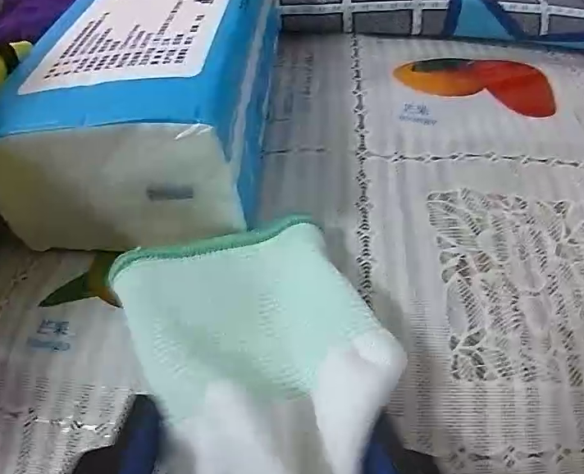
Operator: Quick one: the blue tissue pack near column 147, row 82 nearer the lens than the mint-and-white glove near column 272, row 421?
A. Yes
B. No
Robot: B
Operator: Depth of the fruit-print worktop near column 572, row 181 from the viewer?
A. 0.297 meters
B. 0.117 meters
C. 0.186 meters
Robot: C
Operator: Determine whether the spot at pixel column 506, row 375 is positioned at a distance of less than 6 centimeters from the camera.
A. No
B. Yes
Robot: A
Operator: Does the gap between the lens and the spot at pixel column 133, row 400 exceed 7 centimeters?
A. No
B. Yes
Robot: B
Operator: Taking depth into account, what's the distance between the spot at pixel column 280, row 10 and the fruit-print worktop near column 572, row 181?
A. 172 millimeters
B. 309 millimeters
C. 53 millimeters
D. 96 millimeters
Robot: A
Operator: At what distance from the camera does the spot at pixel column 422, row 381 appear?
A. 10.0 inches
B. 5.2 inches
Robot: B
